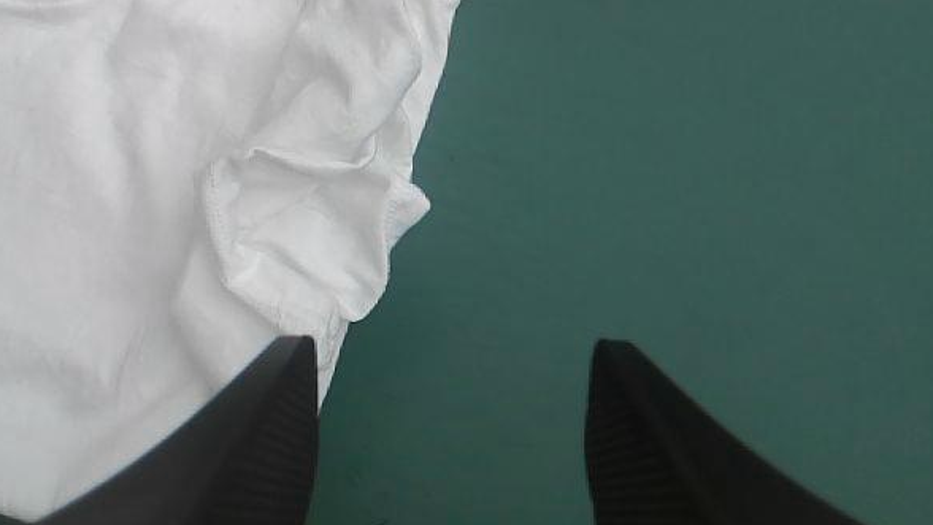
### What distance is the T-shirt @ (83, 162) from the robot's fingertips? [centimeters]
24.1 cm

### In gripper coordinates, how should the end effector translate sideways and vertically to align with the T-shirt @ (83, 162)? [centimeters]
left 14.5 cm, down 2.7 cm

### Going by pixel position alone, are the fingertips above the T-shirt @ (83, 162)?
no

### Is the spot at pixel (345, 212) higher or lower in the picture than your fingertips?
higher

